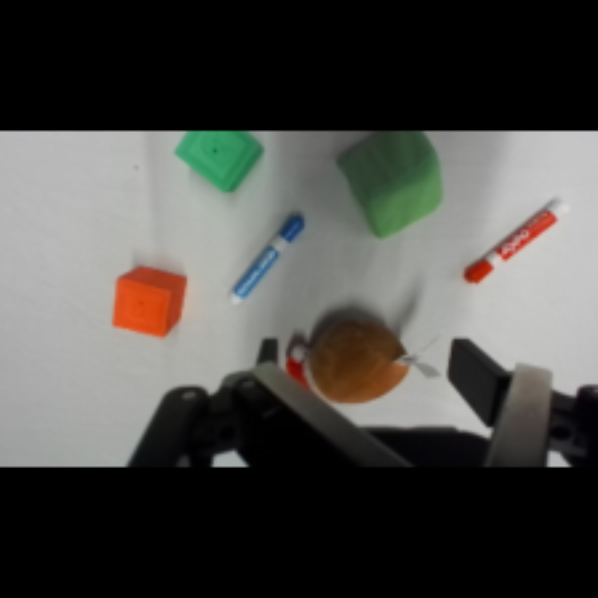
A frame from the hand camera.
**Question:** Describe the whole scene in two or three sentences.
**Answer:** Several small items, including colourful blocks and markers, are spread out on a white surface. A rounded brown object with a white tag lies near the dark jaws of a gripper, which reach in from the bottom of the view.

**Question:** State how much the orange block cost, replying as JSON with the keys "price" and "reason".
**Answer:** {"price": null, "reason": "I can't tell what it cost, as the photo shows no price for it"}

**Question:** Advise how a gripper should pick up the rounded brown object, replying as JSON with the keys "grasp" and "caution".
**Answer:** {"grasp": "Close the jaws gently around the sides of its rounded body", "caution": "Avoid catching the white tag or the red item beside it"}

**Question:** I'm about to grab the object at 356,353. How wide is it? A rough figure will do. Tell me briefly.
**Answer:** The object at 356,353 has a width of 10 cm.

